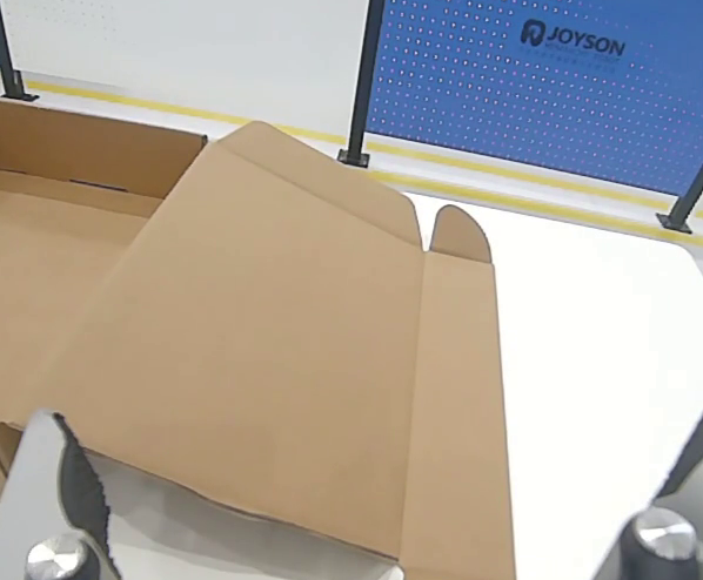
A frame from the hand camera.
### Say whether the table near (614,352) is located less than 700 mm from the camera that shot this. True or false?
True

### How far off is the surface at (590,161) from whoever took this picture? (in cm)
Relative to the camera, the surface at (590,161) sits at a depth of 252.6 cm.

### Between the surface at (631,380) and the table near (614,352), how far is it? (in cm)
In the real scene, the table near (614,352) and the surface at (631,380) are separated by 3.2 cm, point to point.

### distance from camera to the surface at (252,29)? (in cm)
From where the picture was taken, the surface at (252,29) is about 236.8 cm away.

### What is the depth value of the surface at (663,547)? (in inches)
The distance between the lens and the surface at (663,547) is 2.8 in.

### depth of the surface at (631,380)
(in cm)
The surface at (631,380) appears at a camera distance of 42.9 cm.

